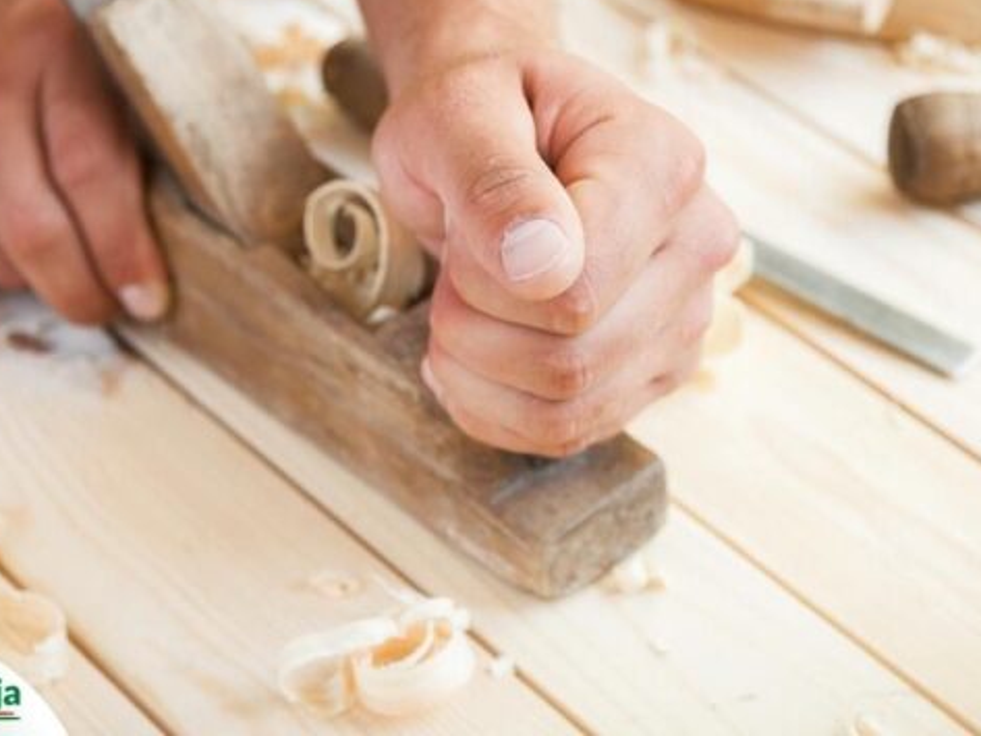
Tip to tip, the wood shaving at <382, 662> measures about 0.055 m.
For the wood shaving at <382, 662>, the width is 0.029 m.
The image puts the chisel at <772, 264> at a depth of 0.980 m.
